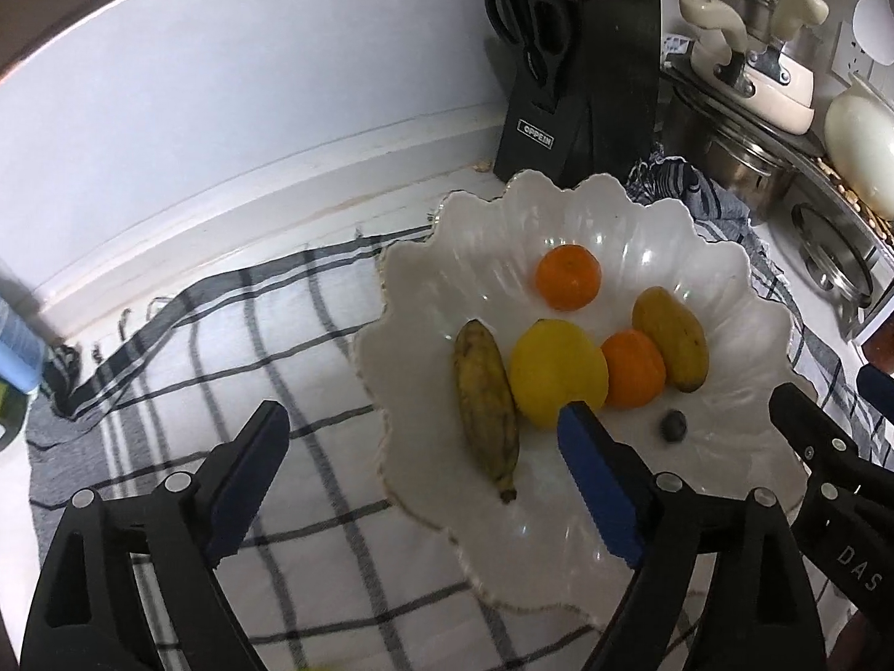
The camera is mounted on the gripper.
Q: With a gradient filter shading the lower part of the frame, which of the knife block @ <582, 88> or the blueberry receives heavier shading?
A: the blueberry
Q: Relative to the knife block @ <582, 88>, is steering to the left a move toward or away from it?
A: away from
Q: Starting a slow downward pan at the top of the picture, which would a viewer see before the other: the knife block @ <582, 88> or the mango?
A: the knife block
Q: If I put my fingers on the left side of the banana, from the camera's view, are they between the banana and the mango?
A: no
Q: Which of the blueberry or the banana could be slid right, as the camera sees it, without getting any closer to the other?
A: the blueberry
